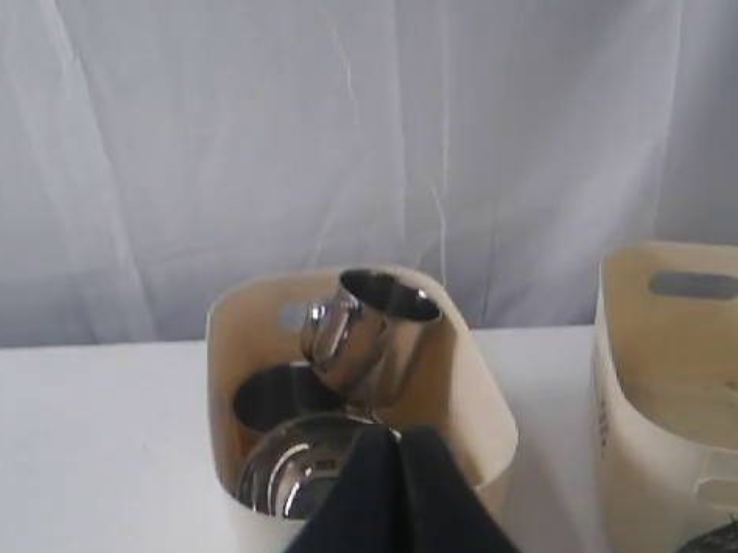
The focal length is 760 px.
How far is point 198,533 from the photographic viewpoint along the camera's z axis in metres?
0.569

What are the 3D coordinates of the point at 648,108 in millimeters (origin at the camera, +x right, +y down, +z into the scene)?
(256, -154, 699)

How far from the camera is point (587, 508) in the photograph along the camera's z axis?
58.2cm

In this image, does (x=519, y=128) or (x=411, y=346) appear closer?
(x=411, y=346)

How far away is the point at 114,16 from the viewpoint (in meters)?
0.640

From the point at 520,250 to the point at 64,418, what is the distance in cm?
45.9

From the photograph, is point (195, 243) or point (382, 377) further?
point (195, 243)

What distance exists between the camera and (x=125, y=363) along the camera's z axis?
74.8 centimetres

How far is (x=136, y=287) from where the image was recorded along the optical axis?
2.568 feet

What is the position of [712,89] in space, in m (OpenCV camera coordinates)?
(0.310, -0.168, 0.690)

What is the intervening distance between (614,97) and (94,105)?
0.462 meters

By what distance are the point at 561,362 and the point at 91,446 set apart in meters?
0.430

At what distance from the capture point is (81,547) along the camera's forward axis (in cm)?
56.0

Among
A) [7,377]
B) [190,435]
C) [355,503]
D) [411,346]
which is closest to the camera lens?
[355,503]

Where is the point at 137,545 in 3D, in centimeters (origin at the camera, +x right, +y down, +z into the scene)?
(-16.6, 19.4, 56.0)

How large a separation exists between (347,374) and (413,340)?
2.19 inches

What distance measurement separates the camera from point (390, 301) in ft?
1.976

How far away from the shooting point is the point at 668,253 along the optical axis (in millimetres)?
640

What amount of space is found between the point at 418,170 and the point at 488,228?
0.098 m

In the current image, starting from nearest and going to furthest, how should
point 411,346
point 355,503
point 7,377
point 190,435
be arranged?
point 355,503 → point 411,346 → point 190,435 → point 7,377

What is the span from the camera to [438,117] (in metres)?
0.700

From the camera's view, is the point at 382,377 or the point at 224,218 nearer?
the point at 382,377

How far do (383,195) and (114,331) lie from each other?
1.044ft
